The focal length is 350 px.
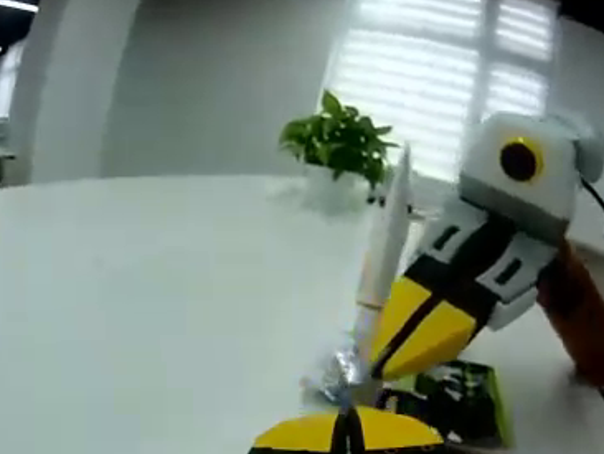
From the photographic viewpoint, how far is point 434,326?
14.6 centimetres

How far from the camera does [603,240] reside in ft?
6.10

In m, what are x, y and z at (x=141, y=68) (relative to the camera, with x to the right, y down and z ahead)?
(-1.701, -1.649, 3.096)

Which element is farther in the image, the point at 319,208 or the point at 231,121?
the point at 231,121

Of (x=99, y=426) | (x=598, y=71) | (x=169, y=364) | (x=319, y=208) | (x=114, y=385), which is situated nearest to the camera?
(x=99, y=426)

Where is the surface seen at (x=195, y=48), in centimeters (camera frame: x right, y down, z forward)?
(-102.0, -165.2, 284.6)

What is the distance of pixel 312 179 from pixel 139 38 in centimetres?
330.8

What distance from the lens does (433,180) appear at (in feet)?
7.72

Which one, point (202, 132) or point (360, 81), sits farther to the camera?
point (202, 132)

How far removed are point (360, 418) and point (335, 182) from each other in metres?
0.96

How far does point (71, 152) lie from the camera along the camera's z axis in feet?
7.12

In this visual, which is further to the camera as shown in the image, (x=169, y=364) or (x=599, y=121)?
(x=599, y=121)

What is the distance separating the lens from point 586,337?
232 mm

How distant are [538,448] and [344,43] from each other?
277.2cm

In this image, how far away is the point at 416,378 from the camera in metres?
0.25

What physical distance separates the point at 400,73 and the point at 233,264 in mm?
2356

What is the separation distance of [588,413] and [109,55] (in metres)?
3.08

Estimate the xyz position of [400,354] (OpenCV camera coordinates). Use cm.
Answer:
(4.2, 5.5, 14.1)

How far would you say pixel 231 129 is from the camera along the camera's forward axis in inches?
110.14

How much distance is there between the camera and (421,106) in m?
2.31

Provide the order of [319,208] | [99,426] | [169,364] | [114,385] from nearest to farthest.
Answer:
[99,426], [114,385], [169,364], [319,208]

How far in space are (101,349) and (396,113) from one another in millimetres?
2488

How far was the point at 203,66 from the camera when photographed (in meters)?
2.83
